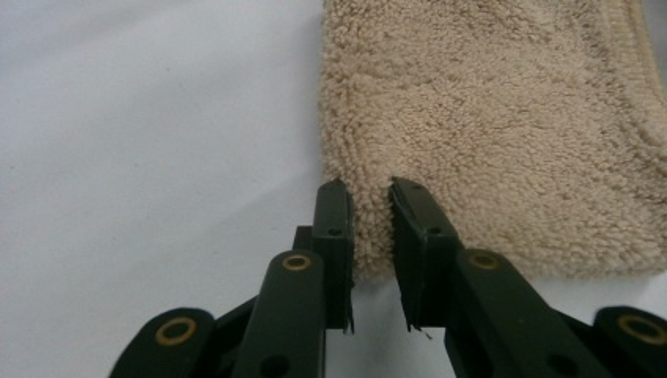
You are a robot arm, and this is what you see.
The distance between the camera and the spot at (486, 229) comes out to 9.8 cm.
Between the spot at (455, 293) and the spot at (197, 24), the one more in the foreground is the spot at (455, 293).
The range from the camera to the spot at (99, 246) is 10.7 cm.
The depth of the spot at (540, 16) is 13.4 cm.
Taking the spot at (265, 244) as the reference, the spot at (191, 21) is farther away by 3.2 cm.
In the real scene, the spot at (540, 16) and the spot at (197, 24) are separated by 14.0 cm, point to point.
